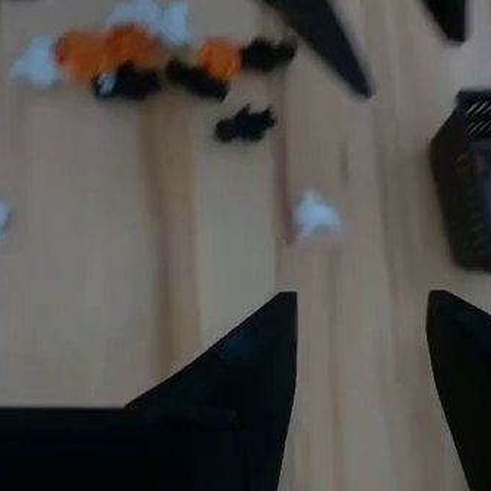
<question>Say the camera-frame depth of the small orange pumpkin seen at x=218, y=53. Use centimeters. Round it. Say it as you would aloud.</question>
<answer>Twenty-six centimetres.</answer>
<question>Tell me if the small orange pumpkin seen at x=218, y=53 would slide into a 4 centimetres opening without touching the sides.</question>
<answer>Yep.</answer>
